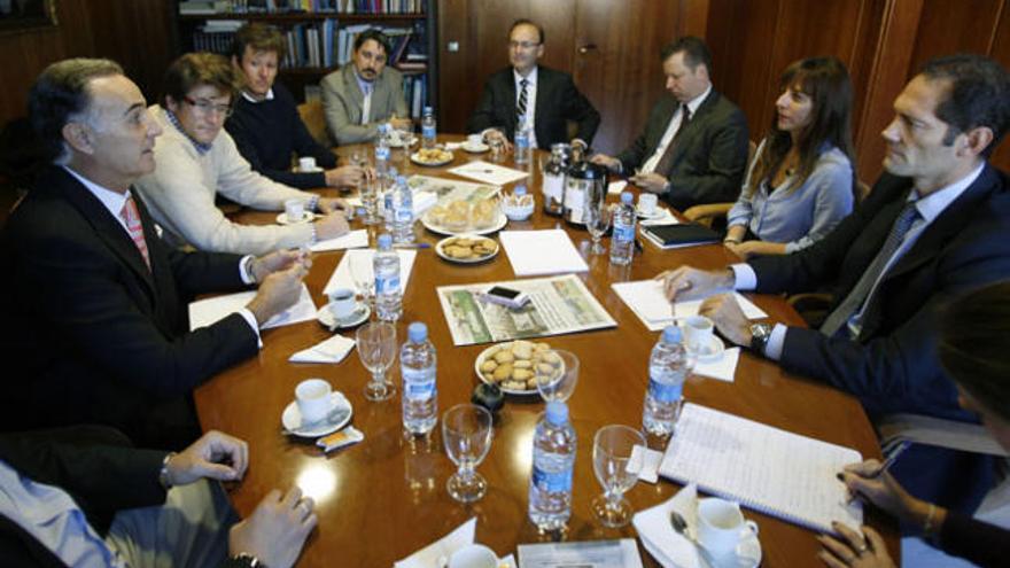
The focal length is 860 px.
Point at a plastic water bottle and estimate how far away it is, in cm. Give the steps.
Pixel: (552, 469)
Opposite edges: (548, 530), (557, 401)
Size in pixels = √((557 − 548)² + (530 − 401)²) = 129 px
Physical size ≈ 18.4 cm
Depth = focal length × physical size / size in pixels = 860 × 18.4 / 129 = 122.7 cm
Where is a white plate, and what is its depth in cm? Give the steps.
Pixel: (467, 231)
Opposite edges: (425, 227), (507, 223)
Size in pixels = √((507 − 425)² + (227 − 223)²) = 82 px
Physical size ≈ 22.3 cm
Depth = focal length × physical size / size in pixels = 860 × 22.3 / 82 = 233.9 cm
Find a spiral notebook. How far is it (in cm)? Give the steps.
Pixel: (762, 468)
Opposite edges: (673, 438), (861, 505)
Size in pixels = √((861 − 673)² + (505 − 438)²) = 200 px
Physical size ≈ 30.9 cm
Depth = focal length × physical size / size in pixels = 860 × 30.9 / 200 = 132.9 cm
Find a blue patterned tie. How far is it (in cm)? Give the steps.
Pixel: (870, 274)
Opposite edges: (829, 336), (915, 207)
Size in pixels = √((915 − 829)² + (336 − 207)²) = 155 px
Physical size ≈ 35.2 cm
Depth = focal length × physical size / size in pixels = 860 × 35.2 / 155 = 195.3 cm
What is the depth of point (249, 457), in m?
1.338
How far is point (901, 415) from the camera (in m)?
1.730
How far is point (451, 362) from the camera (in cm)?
158.7
